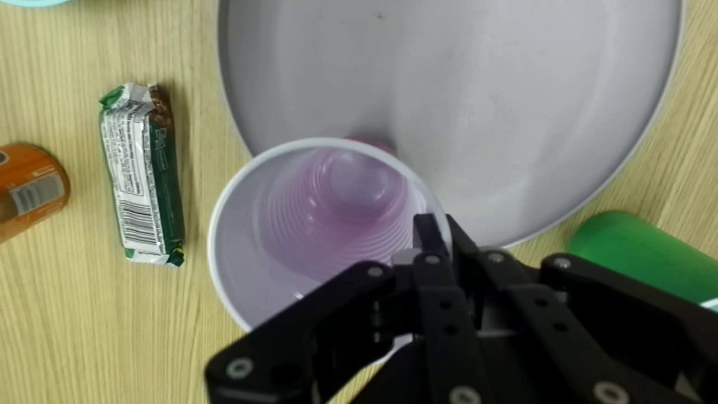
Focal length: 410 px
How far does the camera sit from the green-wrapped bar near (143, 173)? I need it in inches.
10.4
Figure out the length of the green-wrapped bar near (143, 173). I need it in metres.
0.126
